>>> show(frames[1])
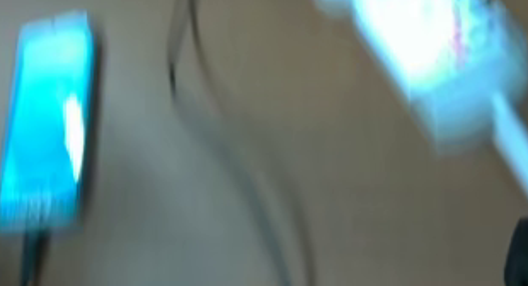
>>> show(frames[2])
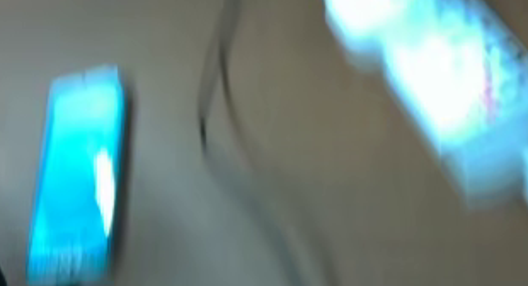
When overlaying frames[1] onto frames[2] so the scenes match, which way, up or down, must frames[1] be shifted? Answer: down
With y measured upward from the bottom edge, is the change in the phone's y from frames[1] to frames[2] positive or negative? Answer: negative
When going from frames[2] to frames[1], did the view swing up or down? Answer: down
